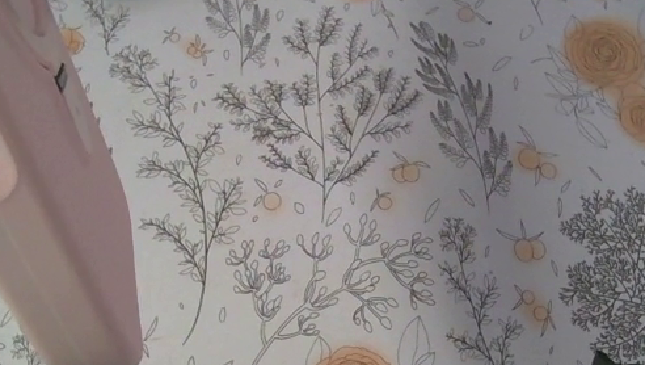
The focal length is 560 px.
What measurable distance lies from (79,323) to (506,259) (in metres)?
0.222

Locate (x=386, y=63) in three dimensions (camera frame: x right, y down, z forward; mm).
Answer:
(34, -63, 301)

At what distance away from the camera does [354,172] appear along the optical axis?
28.1 centimetres

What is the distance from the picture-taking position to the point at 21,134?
0.070m

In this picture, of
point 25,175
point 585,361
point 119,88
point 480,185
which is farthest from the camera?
point 119,88

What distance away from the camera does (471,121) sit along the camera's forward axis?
28.9 centimetres

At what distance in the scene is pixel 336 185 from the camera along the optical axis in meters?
0.279

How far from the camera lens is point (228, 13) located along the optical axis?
314 mm

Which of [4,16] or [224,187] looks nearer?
[4,16]

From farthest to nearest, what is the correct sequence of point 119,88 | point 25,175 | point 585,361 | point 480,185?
point 119,88 > point 480,185 > point 585,361 > point 25,175

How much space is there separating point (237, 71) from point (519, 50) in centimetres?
15.2

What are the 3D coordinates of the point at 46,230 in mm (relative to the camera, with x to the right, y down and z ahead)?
(-36, 6, 73)

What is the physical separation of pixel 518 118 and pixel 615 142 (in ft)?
0.165

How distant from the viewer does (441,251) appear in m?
0.267

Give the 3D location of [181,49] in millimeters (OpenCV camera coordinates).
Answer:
(-75, -71, 307)

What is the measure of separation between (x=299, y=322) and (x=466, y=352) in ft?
0.252

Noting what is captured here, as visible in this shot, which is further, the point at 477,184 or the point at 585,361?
the point at 477,184

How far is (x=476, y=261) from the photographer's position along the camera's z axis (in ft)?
0.867

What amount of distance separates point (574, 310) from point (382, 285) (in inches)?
3.55

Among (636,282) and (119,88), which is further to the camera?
(119,88)

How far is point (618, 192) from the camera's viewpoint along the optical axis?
275 millimetres

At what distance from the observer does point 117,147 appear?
287 millimetres

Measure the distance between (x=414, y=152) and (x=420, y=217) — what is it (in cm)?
3.4
